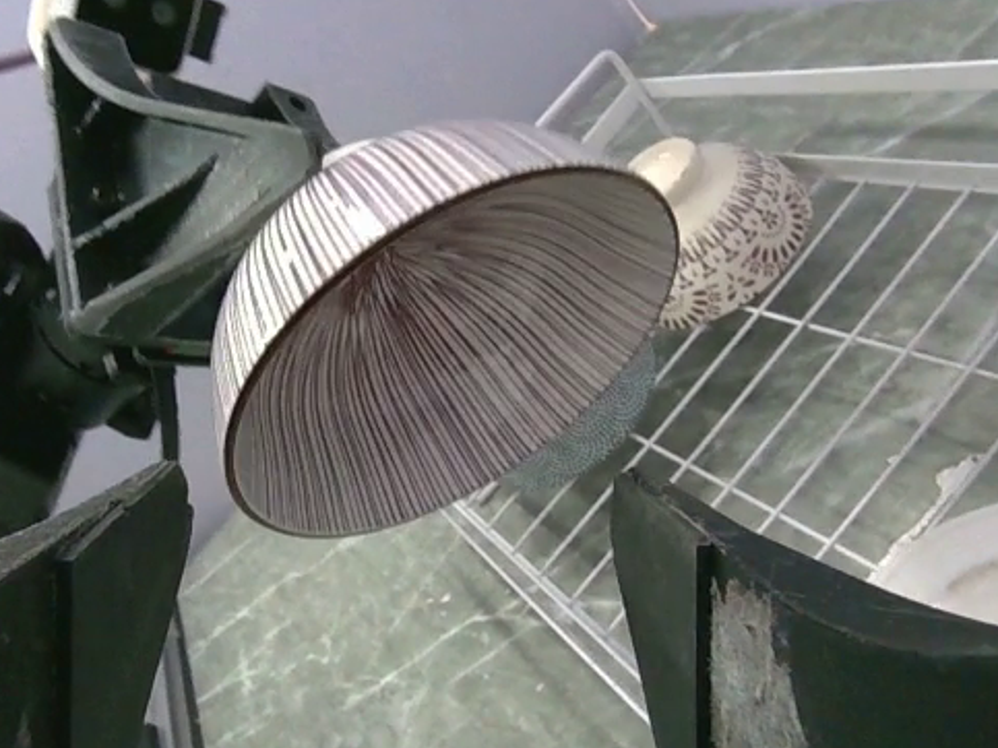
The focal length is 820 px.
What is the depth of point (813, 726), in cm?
6.8
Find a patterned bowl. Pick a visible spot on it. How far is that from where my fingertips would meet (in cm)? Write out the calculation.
Where the fingertips would meet: at (413, 472), depth ≈ 14.9 cm
Patterned bowl: at (449, 292), depth ≈ 22.5 cm
Ahead = object depth − fingertip depth = 22.5 − 14.9 = 7.6 cm
Right of the fingertips ≈ 0.8 cm
Down from the fingertips ≈ -4.1 cm
Straight-line distance = √(ahead² + right² + down²) = √(7.6² + 0.8² + (-4.1)²) = 8.7 cm
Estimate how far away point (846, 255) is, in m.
0.437
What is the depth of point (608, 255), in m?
0.201
